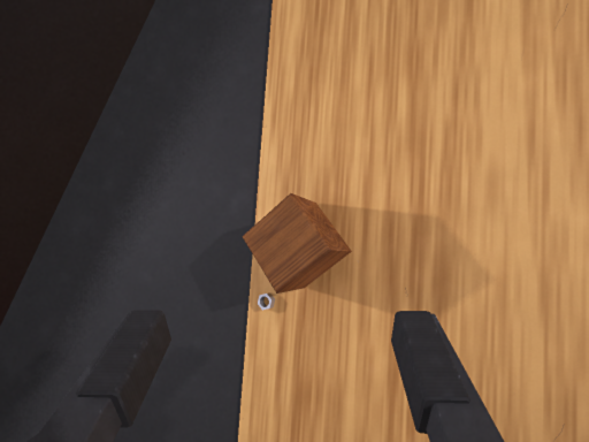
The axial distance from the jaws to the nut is 0.091 m.
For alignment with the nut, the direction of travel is left.
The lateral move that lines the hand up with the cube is 0.003 m right.
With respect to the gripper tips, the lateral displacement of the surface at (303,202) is 0.006 m right.
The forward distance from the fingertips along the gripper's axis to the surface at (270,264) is 0.069 m.
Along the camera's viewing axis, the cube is 0.173 m out.
